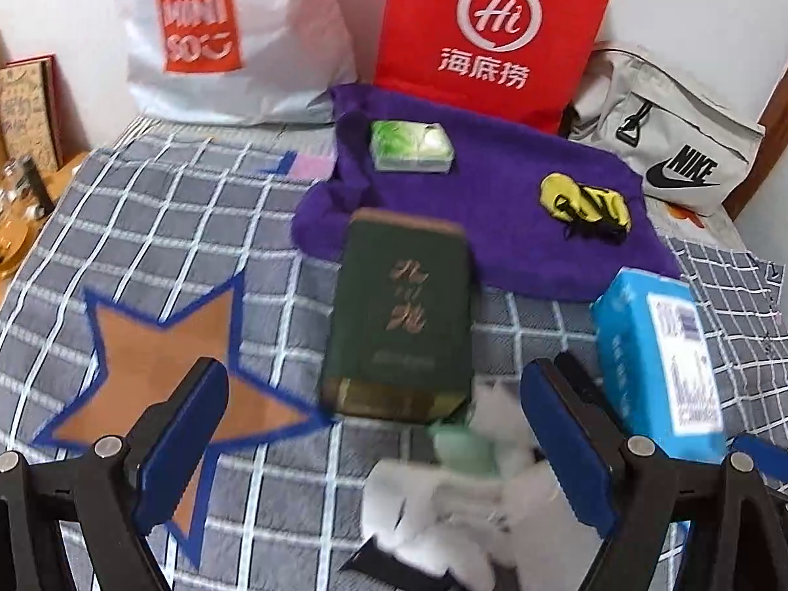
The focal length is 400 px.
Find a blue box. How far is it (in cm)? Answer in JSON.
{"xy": [656, 361], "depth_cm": 22.1}
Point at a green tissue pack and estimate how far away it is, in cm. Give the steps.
Position in the image: (412, 147)
Edge pixels: (369, 146), (453, 148)
Size in the image = sqrt((453 - 369)^2 + (148 - 146)^2) = 84 px
Actual size ≈ 8.3 cm
Distance from the camera = focal length * actual size / size in the image = 400 * 8.3 / 84 = 39.5 cm
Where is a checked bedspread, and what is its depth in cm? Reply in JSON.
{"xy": [172, 217], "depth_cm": 30.7}
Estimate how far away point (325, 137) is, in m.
0.405
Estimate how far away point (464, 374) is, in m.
0.197
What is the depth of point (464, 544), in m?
0.170
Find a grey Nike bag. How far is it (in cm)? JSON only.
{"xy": [671, 139], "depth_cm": 38.9}
